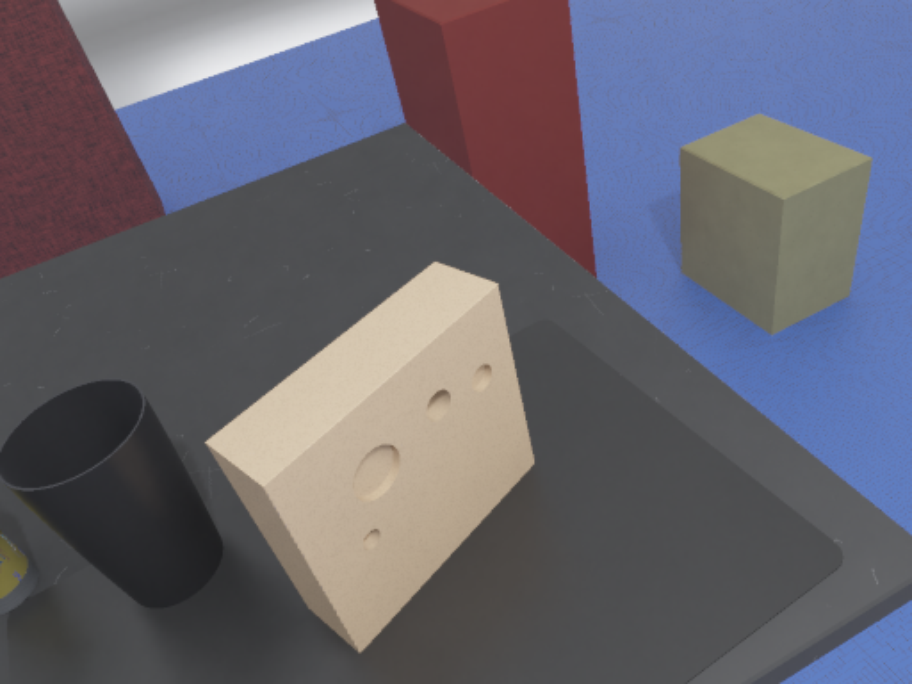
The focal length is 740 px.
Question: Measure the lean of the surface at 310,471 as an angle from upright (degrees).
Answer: 0°

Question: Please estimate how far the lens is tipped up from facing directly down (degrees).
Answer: 51°

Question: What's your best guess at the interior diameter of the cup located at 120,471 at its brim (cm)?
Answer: 8.9 centimeters

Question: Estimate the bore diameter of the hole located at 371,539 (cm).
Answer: 1.3 centimeters

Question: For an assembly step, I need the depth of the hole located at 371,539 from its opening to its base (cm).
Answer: 0.8 centimeters

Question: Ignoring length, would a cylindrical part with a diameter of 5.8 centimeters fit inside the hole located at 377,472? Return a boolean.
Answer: False

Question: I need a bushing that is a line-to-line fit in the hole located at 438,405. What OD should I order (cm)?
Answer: 2.1 centimeters

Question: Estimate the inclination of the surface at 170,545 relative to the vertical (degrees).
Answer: 5°

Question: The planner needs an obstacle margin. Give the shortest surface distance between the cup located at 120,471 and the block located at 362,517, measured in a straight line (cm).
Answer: 7.4 centimeters

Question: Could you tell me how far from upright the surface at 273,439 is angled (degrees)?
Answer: 90°

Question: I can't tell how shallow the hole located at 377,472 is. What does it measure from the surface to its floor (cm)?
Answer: 0.6 centimeters

